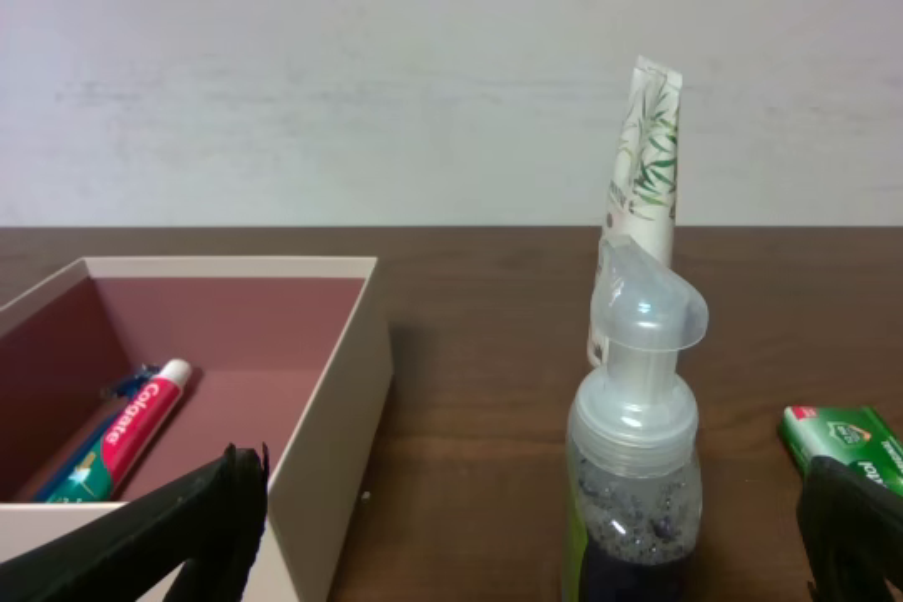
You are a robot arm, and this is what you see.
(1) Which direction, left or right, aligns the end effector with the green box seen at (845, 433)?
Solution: For the green box, it's right.
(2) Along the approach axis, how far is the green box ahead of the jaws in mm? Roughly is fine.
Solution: Around 172 millimeters to go.
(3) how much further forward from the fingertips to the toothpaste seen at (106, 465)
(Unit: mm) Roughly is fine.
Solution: 154 millimeters in the pointing direction.
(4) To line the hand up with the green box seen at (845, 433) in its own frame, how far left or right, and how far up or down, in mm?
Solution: The sideways and vertical offset from the gripper's axis to the green box seen at (845, 433) is 175 millimeters to the right and 123 millimeters down.
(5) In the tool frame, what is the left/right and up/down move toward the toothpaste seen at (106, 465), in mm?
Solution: Go 231 millimeters to the left and 132 millimeters down.
